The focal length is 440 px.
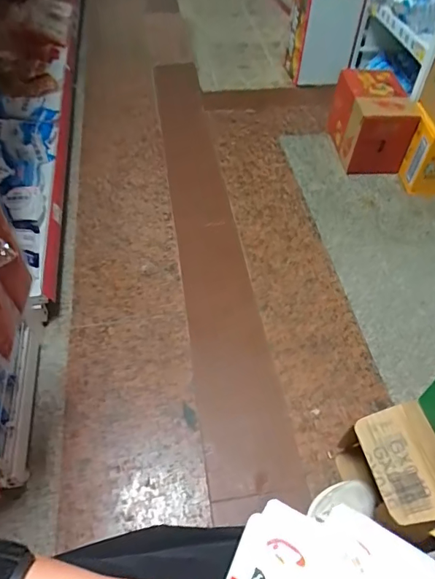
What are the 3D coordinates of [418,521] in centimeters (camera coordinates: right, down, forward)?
(32.5, 37.4, 71.8)

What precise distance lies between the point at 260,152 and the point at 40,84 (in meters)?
0.84

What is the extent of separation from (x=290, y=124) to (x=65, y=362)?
1.23m

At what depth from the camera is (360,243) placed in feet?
4.45

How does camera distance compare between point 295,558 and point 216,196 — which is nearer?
point 295,558

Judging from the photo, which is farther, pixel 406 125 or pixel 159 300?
pixel 406 125

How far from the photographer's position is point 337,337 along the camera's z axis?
1136 millimetres

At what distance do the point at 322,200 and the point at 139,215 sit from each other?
601mm

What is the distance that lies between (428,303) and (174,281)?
693mm

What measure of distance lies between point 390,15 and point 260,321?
120.7cm

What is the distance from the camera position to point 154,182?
148.9 centimetres

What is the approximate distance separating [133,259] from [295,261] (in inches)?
18.57

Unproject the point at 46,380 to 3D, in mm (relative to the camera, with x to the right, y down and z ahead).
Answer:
(-395, 210, 1025)

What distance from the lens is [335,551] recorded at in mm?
262

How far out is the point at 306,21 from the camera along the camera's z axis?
178.5 centimetres

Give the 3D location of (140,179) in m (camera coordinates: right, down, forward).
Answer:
(-0.265, -0.378, 1.528)

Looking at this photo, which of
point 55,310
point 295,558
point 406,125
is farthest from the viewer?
point 406,125

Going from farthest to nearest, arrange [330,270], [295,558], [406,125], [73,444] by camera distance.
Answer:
[406,125] > [330,270] > [73,444] > [295,558]

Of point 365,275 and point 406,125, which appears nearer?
point 365,275

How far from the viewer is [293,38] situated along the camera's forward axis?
6.103ft

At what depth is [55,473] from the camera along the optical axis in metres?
0.91

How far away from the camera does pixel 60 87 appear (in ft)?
5.31

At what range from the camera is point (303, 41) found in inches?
71.82
